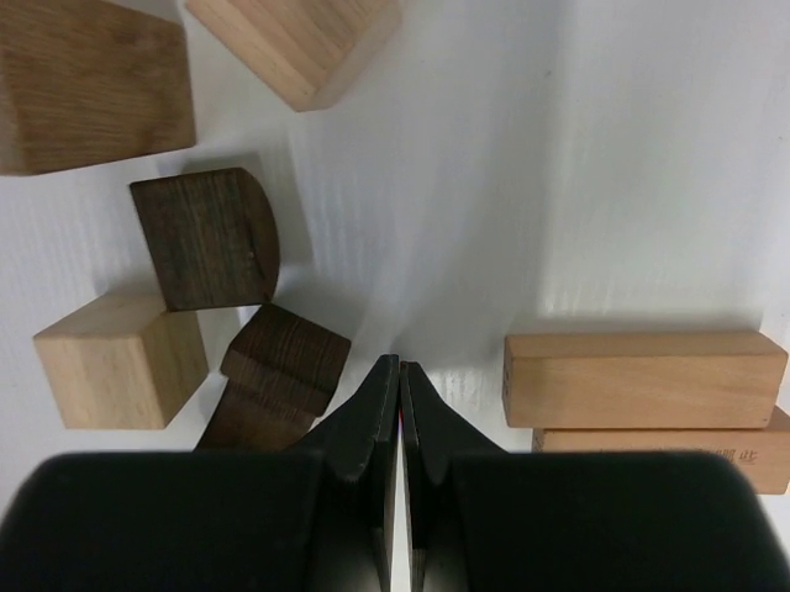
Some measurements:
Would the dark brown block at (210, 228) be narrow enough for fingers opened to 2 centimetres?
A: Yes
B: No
B
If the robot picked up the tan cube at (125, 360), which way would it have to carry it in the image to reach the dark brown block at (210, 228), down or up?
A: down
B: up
B
